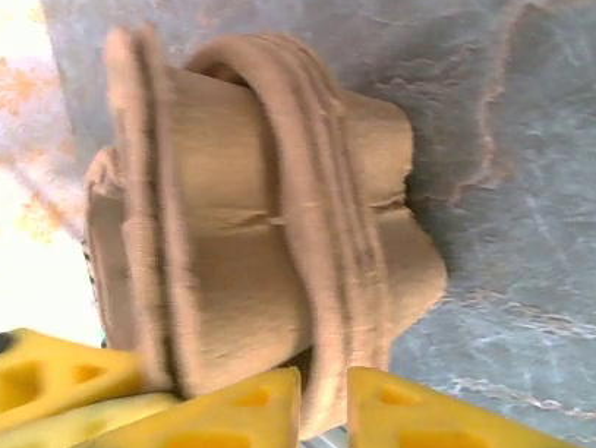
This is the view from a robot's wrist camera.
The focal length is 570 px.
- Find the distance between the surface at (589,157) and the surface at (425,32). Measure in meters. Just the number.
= 0.057
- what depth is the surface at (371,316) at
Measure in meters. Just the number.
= 0.131
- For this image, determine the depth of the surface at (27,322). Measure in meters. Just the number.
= 0.645
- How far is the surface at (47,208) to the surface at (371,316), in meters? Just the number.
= 0.579
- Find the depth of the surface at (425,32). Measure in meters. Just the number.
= 0.154
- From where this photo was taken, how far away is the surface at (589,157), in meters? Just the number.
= 0.125
